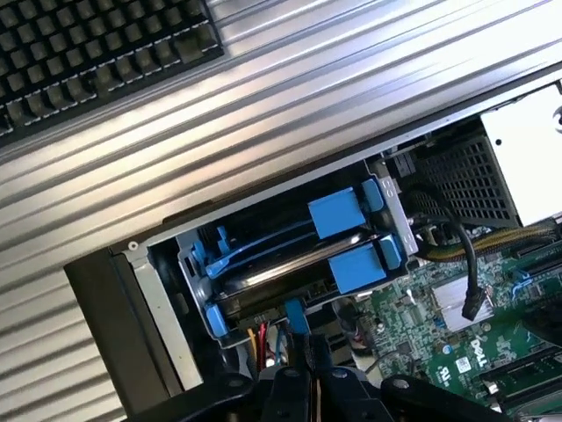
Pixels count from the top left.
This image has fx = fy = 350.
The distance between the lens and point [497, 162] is 0.176 m.
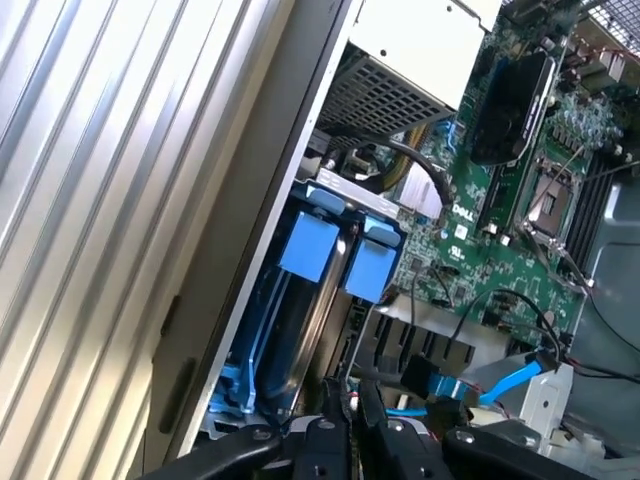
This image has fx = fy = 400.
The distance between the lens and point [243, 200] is 0.193 m.
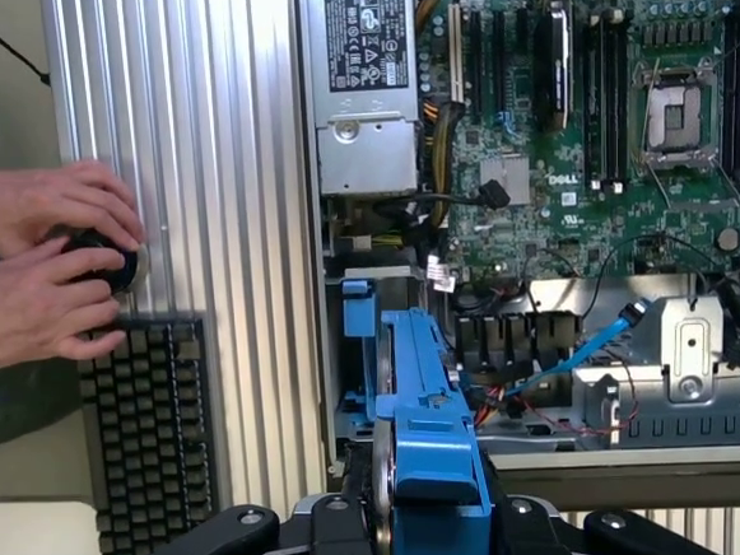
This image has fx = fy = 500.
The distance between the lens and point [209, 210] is 0.506 m.
